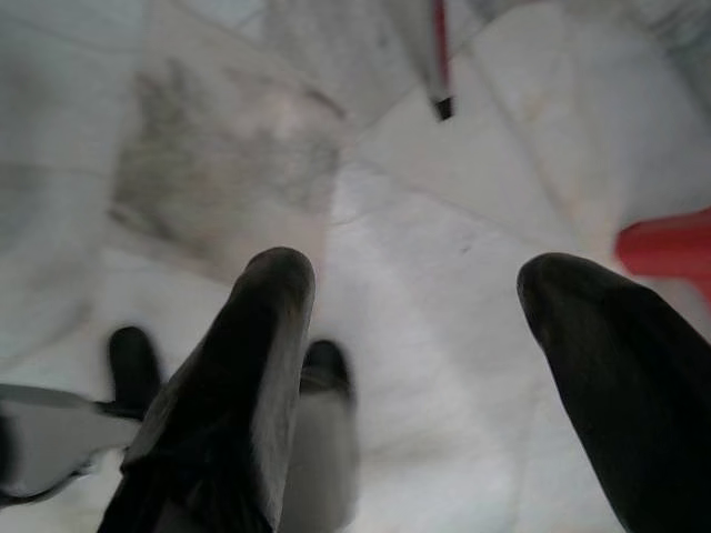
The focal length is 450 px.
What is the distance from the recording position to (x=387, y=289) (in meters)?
0.639

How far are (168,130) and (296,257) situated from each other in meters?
0.635

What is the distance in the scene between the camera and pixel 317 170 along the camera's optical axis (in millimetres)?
642

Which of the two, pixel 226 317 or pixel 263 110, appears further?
pixel 263 110

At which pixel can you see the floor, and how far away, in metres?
(223, 146), 0.643 metres

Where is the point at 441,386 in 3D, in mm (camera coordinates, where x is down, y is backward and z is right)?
(174, -636, 120)

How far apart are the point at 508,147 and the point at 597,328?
2.050 ft

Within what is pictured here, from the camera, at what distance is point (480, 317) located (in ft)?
2.095

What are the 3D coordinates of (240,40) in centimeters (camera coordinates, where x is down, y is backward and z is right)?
(-32.4, -64.6, -16.8)

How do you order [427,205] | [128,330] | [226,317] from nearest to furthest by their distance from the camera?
[226,317], [128,330], [427,205]

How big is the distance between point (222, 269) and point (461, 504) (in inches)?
18.68

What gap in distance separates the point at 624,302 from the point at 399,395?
0.594 m

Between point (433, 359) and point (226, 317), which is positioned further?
point (433, 359)

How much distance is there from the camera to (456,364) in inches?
25.07

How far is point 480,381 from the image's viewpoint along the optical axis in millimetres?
636

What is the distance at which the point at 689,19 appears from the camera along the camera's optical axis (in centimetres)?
68.5

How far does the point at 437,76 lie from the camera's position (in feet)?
1.975

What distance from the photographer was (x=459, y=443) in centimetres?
63.4
